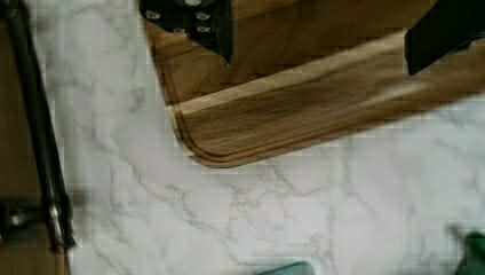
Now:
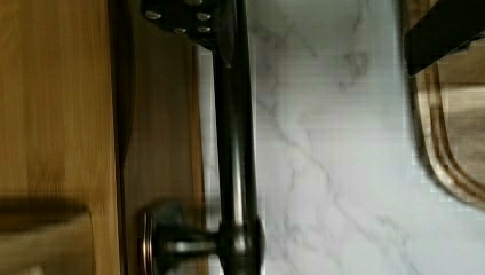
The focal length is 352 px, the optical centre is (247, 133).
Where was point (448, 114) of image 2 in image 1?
[185, 115]
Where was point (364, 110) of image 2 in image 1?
[147, 122]
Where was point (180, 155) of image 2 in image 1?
[26, 170]
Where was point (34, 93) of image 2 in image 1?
out of view
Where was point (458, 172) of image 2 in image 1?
[196, 148]
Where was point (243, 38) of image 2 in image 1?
[40, 93]
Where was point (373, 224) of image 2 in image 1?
[163, 190]
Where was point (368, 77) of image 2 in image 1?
[146, 102]
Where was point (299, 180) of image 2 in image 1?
[115, 173]
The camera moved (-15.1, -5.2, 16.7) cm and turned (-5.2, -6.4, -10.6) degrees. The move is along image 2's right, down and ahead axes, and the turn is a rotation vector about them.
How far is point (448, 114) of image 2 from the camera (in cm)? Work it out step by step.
Match in image 1: (185, 115)
Lens distortion: small
Without the rotation = (185, 115) rotated by (5.2, 6.4, 10.6) degrees = (232, 76)
Shift in x = 232 - 448 = -216 px
Pixels from centre = 232 - 247 = -15 px
Depth = (focal length * move right - pixels from centre * move ahead) / shift = (352 * (-15.1) - (-15) * 16.7) / (-216) = (-5315.2 - (-250.5)) / (-216) = -5064.7 / (-216) = 23.4 cm
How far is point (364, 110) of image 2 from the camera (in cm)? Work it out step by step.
Match in image 1: (147, 122)
Lens distortion: small
Without the rotation = (147, 122) rotated by (5.2, 6.4, 10.6) degrees = (194, 76)
Shift in x = 194 - 364 = -170 px
Pixels from centre = 194 - 247 = -53 px
Depth = (focal length * move right - pixels from centre * move ahead) / shift = (352 * (-15.1) - (-53) * 16.7) / (-170) = (-5315.2 - (-885.1)) / (-170) = -4430.1 / (-170) = 26.1 cm
